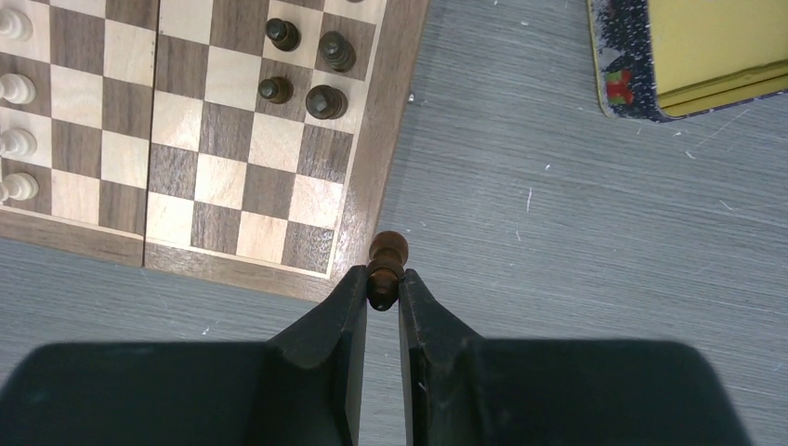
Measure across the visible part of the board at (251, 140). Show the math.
Actual size: about 14.4 cm
Endpoints: (152, 132), (393, 153)
Size in pixels = sqrt((393 - 152)^2 + (153 - 132)^2) = 242 px
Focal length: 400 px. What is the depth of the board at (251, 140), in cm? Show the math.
Distance from the camera = focal length * actual size / size in pixels = 400 * 14.4 / 242 = 23.8 cm
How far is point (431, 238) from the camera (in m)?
0.284
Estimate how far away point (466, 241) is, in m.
0.285
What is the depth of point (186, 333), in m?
0.305
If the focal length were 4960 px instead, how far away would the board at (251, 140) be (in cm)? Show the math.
Distance from the camera = focal length * actual size / size in pixels = 4960 * 14.4 / 242 = 295.1 cm
